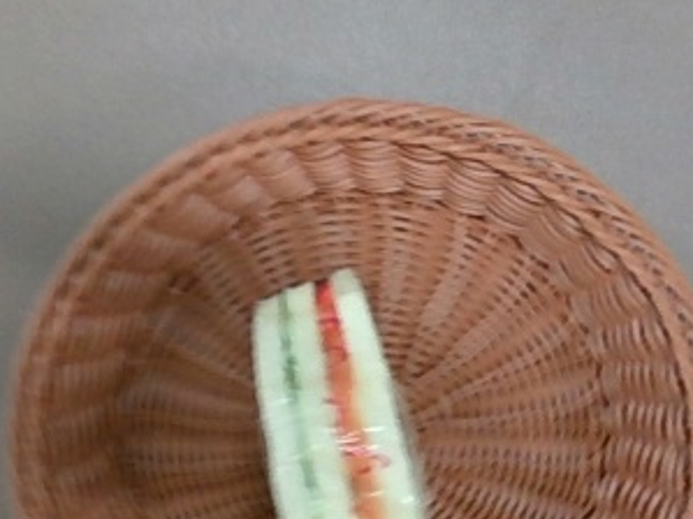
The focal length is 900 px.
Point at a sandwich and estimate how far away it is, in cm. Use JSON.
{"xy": [348, 478], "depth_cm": 32.1}
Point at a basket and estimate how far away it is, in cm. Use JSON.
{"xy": [592, 436], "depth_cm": 40.5}
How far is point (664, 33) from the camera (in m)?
0.385
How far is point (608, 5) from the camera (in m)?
0.384
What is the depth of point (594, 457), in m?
0.406
